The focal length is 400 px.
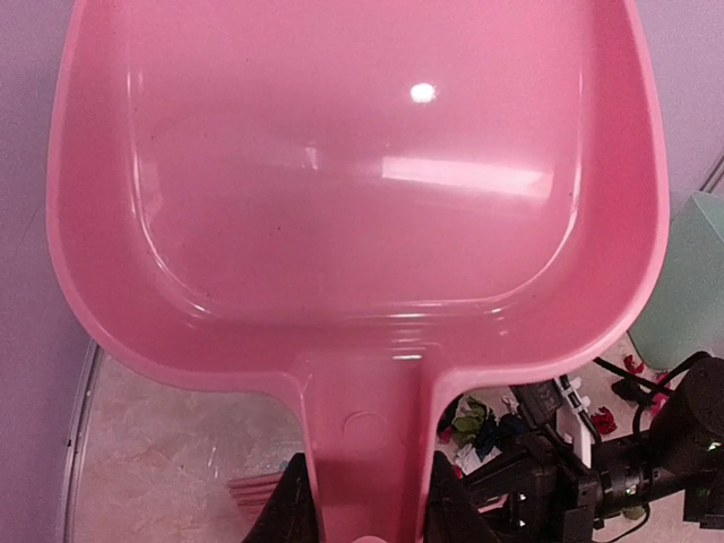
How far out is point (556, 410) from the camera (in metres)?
0.23

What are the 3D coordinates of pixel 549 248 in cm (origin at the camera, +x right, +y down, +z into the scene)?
(4.8, -0.6, 9.6)

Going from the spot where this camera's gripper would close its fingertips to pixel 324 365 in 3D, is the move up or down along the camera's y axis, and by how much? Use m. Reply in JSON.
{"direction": "up", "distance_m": 0.034}

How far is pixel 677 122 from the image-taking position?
575 mm

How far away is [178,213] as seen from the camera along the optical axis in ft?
0.31

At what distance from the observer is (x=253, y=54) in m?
0.09

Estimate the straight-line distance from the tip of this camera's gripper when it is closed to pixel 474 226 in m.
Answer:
0.07

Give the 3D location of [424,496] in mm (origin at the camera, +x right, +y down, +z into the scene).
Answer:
(11, 41, 65)

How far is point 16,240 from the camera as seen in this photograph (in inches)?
11.53

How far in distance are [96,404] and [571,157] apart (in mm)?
513

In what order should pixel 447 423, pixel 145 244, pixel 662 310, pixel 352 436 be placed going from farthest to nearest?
pixel 662 310 → pixel 447 423 → pixel 145 244 → pixel 352 436

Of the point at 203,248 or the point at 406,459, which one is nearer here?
the point at 406,459

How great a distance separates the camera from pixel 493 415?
0.45 m

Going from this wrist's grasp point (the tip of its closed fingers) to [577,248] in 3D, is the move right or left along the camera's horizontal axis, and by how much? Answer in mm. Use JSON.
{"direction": "right", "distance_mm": 54}

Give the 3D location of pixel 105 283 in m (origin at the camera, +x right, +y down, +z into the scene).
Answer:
(-0.057, 0.002, 0.076)

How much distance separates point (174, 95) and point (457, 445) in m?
0.46

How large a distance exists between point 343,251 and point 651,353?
69.2cm

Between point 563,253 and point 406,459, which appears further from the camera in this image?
point 563,253

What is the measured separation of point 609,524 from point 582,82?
0.55 metres

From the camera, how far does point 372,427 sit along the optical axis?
7.0cm

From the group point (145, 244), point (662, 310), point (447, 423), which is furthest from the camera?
point (662, 310)

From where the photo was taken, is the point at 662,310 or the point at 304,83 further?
the point at 662,310

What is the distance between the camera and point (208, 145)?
9.3 cm

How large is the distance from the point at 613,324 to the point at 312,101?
87mm

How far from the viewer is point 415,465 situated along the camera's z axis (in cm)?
7.0

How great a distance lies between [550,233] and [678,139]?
82.5 centimetres

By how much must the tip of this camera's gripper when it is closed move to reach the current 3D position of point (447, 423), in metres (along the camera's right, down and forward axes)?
(0.100, 0.130, 0.354)
